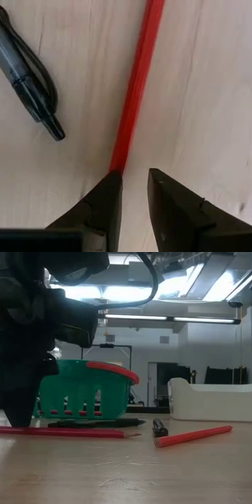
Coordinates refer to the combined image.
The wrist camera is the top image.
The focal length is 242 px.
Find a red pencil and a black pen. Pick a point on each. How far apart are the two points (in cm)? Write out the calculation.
Red pencil: pixel (135, 82), depth ≈ 8.8 cm
Black pen: pixel (15, 67), depth ≈ 8.2 cm
Gap in the image plane ≈ 4.2 cm
Depth gap = 8.8 - 8.2 = 0.6 cm
Distance = sqrt(gap in the image plane^2 + depth gap^2) = sqrt(4.2^2 + 0.6^2) = 4.2 cm
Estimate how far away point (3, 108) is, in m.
0.09
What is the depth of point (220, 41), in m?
0.09
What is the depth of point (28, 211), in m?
0.10
